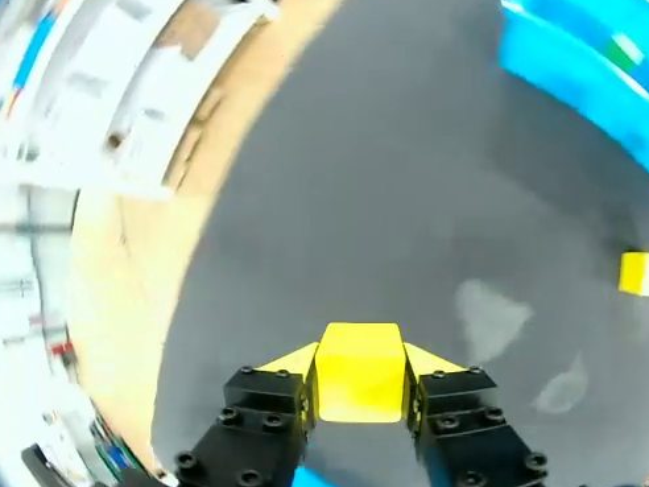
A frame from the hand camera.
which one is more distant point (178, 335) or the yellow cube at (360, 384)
Point (178, 335)

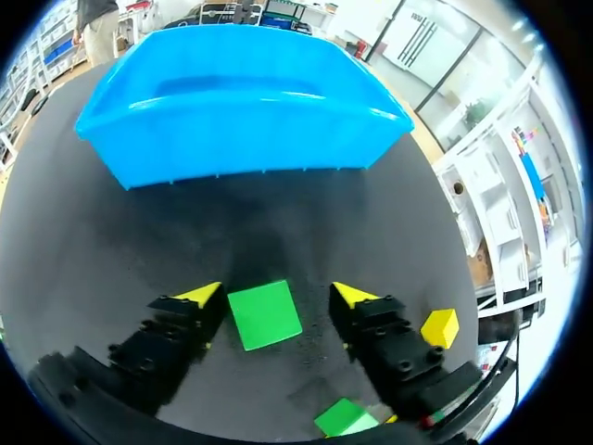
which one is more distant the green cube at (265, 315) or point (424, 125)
Point (424, 125)

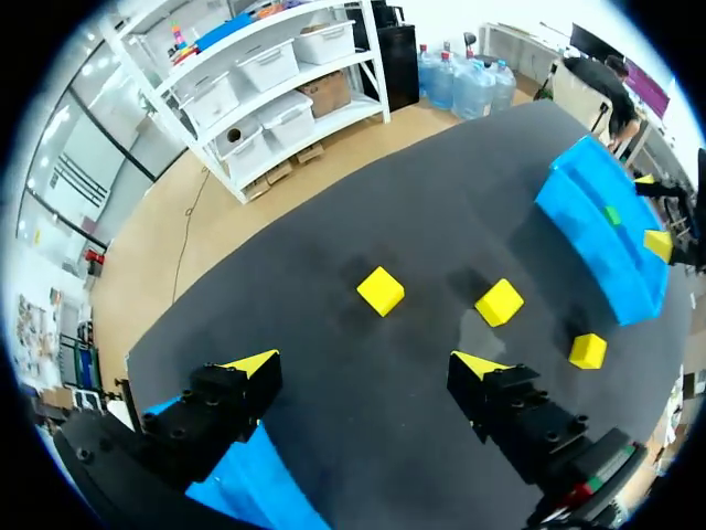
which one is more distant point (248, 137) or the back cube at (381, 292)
Point (248, 137)

